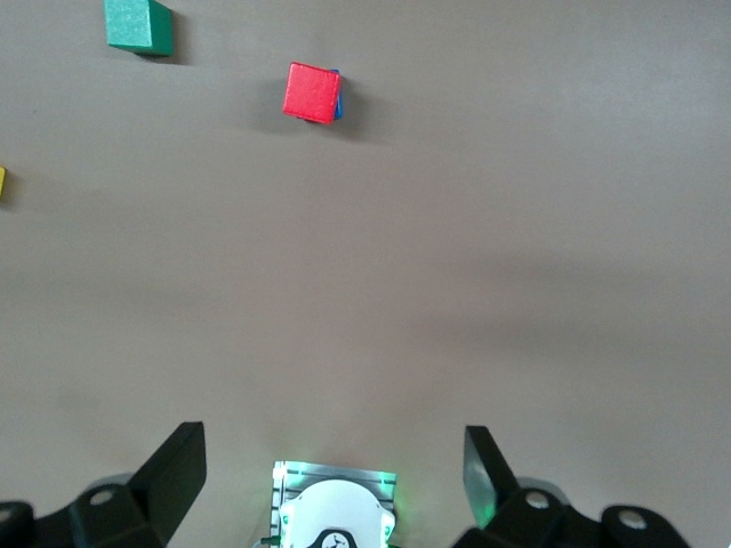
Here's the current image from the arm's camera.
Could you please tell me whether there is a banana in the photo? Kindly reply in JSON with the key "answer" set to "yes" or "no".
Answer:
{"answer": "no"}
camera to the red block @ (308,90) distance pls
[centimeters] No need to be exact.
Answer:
approximately 44 cm
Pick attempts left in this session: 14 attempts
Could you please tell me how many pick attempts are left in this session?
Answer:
14 attempts
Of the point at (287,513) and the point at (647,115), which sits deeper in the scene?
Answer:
the point at (287,513)
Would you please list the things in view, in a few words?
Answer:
Several colored blocks, black gripper fingers, a white device
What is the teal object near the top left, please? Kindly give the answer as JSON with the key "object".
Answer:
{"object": "block"}
